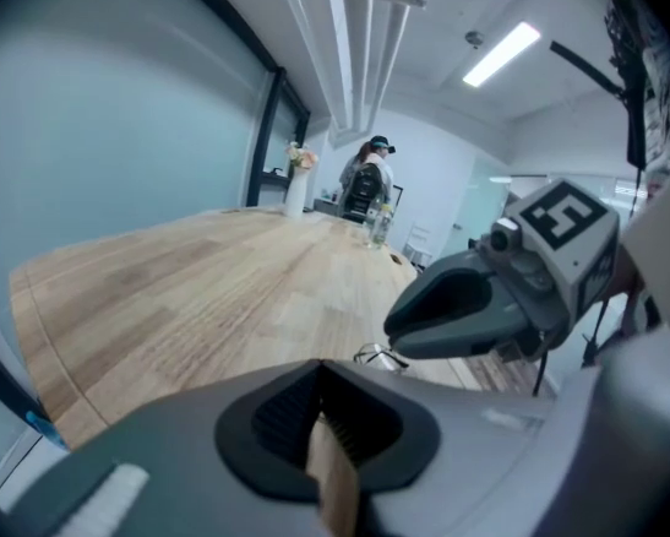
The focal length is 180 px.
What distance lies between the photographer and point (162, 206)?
673mm

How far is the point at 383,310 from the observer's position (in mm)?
323

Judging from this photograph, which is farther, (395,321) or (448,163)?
(448,163)

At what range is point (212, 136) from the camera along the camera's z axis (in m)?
0.830

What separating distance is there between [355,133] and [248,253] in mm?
3517

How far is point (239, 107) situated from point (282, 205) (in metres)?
0.775

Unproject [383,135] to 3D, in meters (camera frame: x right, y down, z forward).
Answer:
(0.907, -2.358, 2.862)

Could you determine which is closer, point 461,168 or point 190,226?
point 190,226

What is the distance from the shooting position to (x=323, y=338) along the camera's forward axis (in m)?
0.218

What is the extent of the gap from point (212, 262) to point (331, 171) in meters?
3.342

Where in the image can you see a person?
[383,163]

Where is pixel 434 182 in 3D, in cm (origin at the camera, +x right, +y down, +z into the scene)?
(182.3, -156.6, 302.5)

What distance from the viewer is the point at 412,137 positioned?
2.823m

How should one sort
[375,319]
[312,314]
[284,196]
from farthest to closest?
[284,196] → [375,319] → [312,314]

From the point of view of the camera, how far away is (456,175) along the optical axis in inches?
115.71

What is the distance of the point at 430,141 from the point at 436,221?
1.467m

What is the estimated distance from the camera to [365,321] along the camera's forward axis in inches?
10.92

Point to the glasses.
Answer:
(379, 357)

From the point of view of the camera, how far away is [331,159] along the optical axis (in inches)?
120.81
